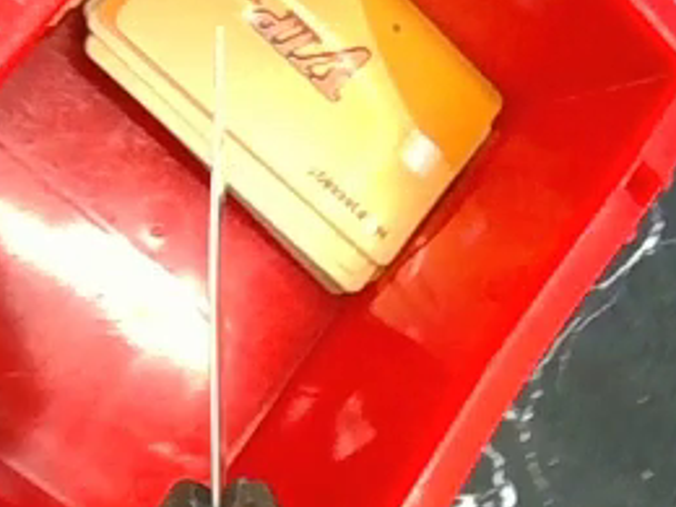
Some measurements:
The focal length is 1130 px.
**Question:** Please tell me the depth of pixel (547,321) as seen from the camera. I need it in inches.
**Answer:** Roughly 8.6 inches from the viewpoint.

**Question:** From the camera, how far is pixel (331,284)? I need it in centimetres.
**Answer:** 27.5 centimetres.

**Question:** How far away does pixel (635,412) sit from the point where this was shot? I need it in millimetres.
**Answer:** I'd say 326 millimetres.

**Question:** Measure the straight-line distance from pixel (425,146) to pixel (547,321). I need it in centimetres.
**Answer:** It's about 7.2 centimetres.

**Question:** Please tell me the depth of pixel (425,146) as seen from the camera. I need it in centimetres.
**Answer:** It's 27.7 centimetres away.

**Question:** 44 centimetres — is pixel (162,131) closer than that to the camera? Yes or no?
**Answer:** yes

